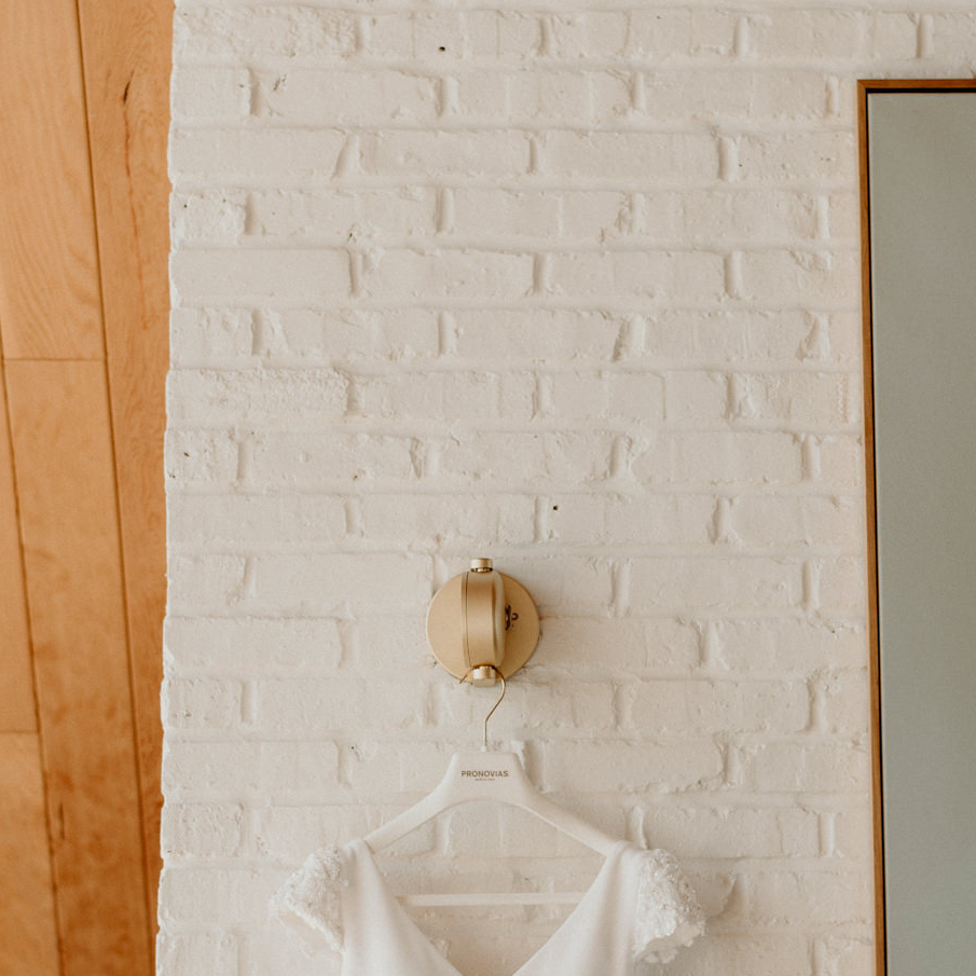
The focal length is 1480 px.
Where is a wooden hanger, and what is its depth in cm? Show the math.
Position in the image: (492, 789)
Edge pixels: (363, 836), (622, 840)
Size in the image = sqrt((622 - 363)^2 + (840 - 836)^2) = 259 px
Actual size: about 35.8 cm
Distance = focal length * actual size / size in the image = 1480 * 35.8 / 259 = 204.6 cm
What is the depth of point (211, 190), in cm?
209.9
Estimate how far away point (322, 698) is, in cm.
212.0
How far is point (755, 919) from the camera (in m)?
2.122
